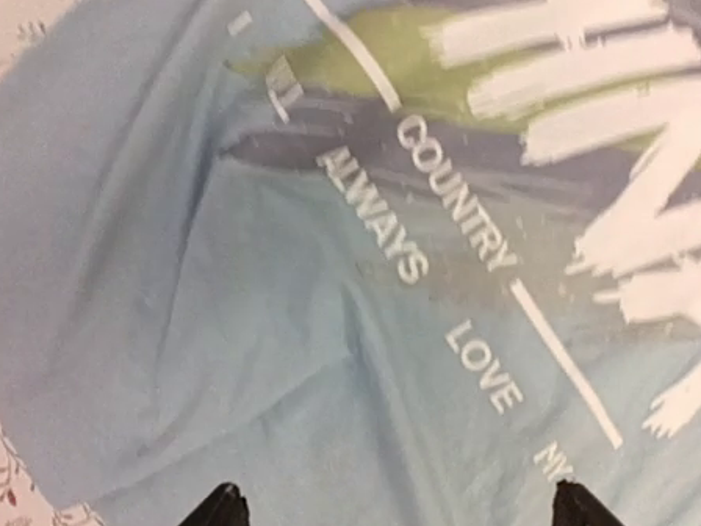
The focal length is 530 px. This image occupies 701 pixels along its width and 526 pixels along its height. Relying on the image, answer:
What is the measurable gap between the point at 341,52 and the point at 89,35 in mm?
125

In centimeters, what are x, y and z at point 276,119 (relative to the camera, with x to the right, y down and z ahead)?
(-3.1, -5.9, 21.4)

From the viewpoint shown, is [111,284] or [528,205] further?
[111,284]

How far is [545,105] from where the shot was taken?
202 millimetres

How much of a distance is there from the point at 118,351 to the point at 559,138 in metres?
0.218

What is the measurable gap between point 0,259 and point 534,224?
0.846ft

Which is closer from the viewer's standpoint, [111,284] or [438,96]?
[438,96]

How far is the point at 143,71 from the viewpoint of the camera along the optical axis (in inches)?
8.61

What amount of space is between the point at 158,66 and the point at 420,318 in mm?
159

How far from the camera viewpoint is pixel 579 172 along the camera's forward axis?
20.4 centimetres

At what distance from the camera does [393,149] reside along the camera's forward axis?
0.691 ft

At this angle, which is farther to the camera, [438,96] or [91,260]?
[91,260]

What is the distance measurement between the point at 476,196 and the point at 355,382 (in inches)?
3.63

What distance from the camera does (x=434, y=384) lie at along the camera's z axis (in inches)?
8.63

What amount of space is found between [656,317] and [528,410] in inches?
2.78

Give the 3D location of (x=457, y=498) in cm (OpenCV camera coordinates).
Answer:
(4.7, 10.8, 22.5)

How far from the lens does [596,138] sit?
0.201 m

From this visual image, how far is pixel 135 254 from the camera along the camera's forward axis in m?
0.227

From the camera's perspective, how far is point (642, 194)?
0.202 meters

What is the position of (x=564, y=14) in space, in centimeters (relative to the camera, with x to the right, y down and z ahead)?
(8.9, -10.6, 19.7)

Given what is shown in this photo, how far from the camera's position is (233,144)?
0.713 feet
